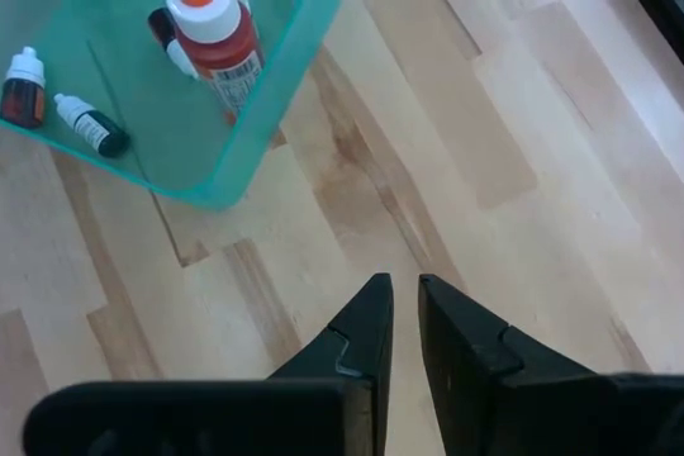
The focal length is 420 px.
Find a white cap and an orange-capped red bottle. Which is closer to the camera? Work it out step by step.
White cap: pixel (27, 65), depth ≈ 24.1 cm
Orange-capped red bottle: pixel (218, 39), depth ≈ 17.3 cm
Compare the depths: 17.3 < 24.1
Closer to the camera: orange-capped red bottle
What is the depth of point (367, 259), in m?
0.246
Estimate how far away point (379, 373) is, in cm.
6.4
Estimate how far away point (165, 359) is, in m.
0.228
